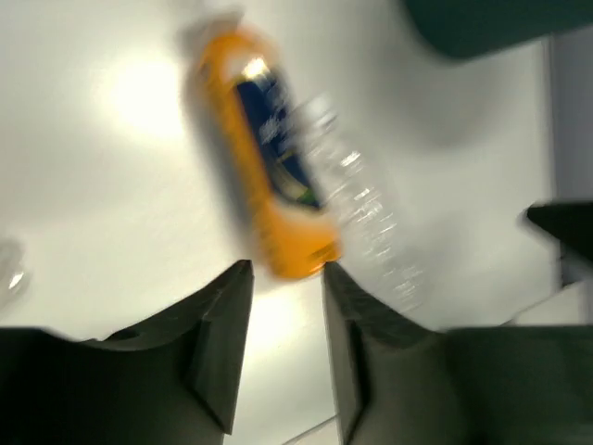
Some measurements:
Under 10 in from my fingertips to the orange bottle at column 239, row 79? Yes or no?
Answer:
yes
